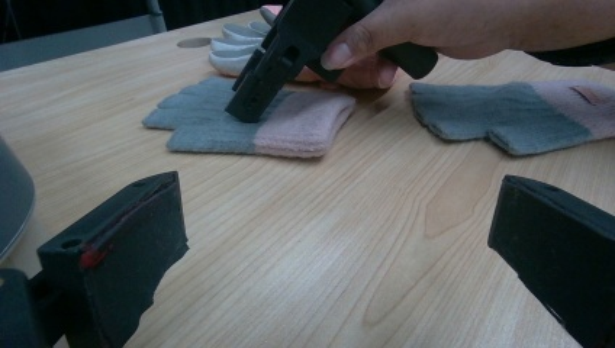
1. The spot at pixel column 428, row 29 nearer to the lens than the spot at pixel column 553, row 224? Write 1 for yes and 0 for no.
0
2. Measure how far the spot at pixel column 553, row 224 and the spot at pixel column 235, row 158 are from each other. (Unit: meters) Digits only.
0.183
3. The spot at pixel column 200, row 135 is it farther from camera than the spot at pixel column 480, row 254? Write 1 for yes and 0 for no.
1
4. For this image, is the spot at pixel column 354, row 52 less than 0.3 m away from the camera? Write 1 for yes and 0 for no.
1
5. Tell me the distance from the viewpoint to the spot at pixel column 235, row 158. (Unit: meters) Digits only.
0.219
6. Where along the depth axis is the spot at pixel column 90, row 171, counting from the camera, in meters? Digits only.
0.210
